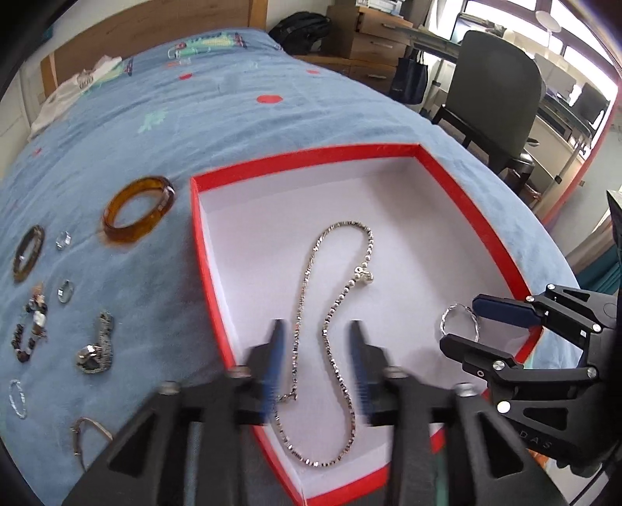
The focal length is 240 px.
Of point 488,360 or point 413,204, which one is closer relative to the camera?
point 488,360

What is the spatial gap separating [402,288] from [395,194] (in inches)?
3.75

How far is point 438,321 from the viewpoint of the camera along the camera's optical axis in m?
0.15

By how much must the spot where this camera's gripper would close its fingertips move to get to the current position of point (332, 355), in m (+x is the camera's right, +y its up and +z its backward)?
(0.010, -0.018, -0.002)

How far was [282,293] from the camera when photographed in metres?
0.15

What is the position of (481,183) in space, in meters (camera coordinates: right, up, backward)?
(0.221, 0.109, -0.249)

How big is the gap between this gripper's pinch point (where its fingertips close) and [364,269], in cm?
5.7

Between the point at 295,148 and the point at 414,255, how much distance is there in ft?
0.53

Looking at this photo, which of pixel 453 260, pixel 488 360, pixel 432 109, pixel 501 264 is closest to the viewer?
pixel 488 360

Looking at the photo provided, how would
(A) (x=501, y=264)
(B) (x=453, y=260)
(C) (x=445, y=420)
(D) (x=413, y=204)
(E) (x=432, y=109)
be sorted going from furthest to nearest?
(E) (x=432, y=109), (D) (x=413, y=204), (B) (x=453, y=260), (A) (x=501, y=264), (C) (x=445, y=420)

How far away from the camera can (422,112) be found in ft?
4.58

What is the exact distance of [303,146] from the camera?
0.23 meters

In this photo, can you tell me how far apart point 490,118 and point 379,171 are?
851 mm

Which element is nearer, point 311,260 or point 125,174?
point 311,260

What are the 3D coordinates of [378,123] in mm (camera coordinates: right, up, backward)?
(89, 201, -290)

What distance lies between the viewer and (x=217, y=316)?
101 millimetres

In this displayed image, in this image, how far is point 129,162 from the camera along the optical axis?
202 mm

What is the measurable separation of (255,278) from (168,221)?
8.7cm

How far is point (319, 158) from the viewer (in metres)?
0.18

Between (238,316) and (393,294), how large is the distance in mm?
103

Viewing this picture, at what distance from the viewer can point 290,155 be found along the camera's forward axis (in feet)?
0.54

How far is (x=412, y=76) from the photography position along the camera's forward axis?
1.08 m

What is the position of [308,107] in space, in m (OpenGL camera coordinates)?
(-0.011, 0.234, -0.300)

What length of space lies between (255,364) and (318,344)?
5.8 centimetres

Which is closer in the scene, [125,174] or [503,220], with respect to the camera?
[125,174]

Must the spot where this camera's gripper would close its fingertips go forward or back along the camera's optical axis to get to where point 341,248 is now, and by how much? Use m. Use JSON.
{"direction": "forward", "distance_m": 0.041}

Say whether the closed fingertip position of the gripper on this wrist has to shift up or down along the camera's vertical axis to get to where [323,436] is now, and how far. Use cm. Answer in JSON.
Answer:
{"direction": "down", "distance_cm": 5.9}
